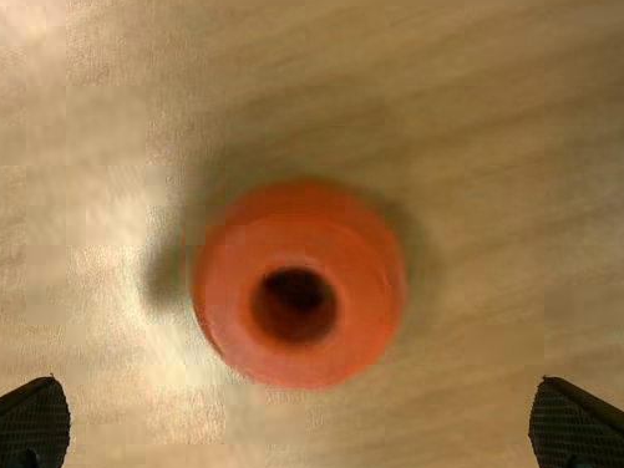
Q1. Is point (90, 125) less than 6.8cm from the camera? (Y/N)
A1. N

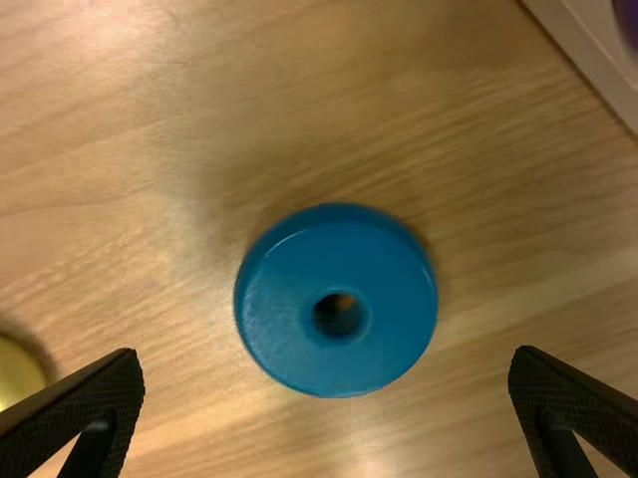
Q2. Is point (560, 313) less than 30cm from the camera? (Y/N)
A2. Y

